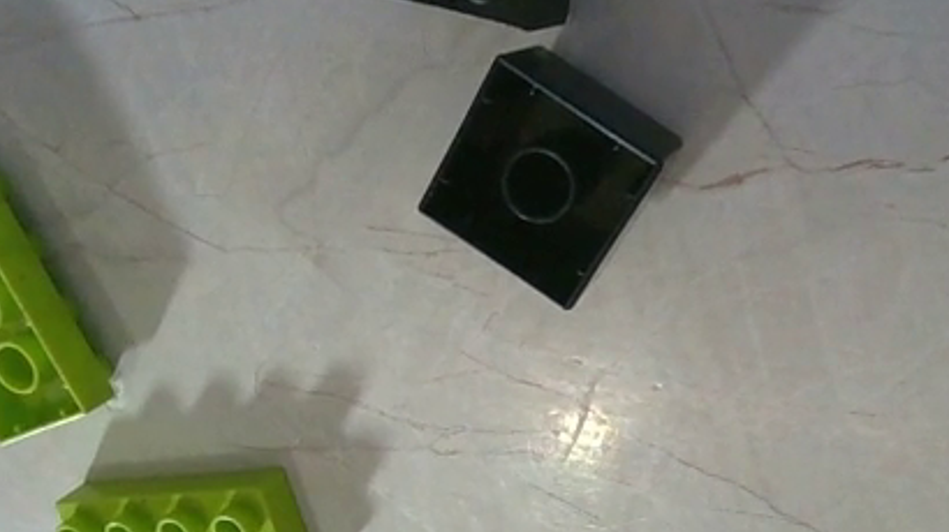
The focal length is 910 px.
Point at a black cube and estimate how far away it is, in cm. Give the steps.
Position in the image: (552, 163)
Edges: (487, 253), (600, 84)
Span in the image = √((600 - 487)² + (253 - 84)²) = 203 px
Real span ≈ 3.4 cm
Depth = focal length × real span / span in the image = 910 × 3.4 / 203 = 15.2 cm
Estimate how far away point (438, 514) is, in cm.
20.7
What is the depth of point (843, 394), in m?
0.172
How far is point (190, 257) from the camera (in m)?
0.201
